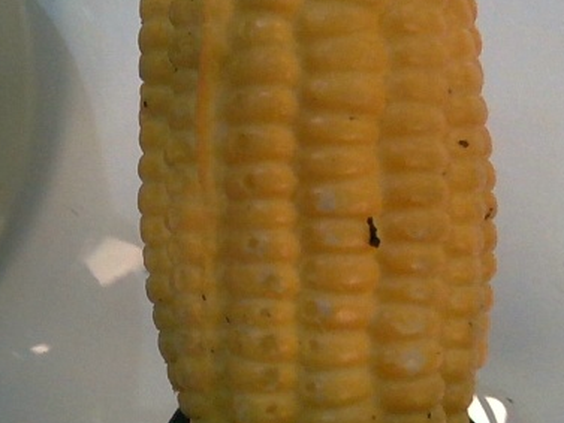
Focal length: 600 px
Query: If you measured from the camera, would the spot at pixel (x=307, y=127) or the spot at pixel (x=144, y=417) be closer?
[A] the spot at pixel (x=307, y=127) [B] the spot at pixel (x=144, y=417)
Result: A
Query: If you measured from the camera, would the spot at pixel (x=560, y=389) or the spot at pixel (x=433, y=227) be closer?
[A] the spot at pixel (x=433, y=227) [B] the spot at pixel (x=560, y=389)
Result: A
Query: What distance is the spot at pixel (x=403, y=65) from the camera at?
[A] 6.9 cm [B] 4.1 cm [C] 11.7 cm
Result: A
Query: Tell me the distance from the viewpoint to the spot at pixel (x=344, y=42).
[A] 13.5 cm [B] 6.7 cm
Result: B
Query: Next, the distance between the spot at pixel (x=403, y=65) and the spot at pixel (x=344, y=42).
Result: 0.7 cm
Query: Can you tell how far the spot at pixel (x=455, y=290) is from the camera?
[A] 29.7 cm [B] 14.6 cm [C] 3.5 cm [D] 7.2 cm
Result: D
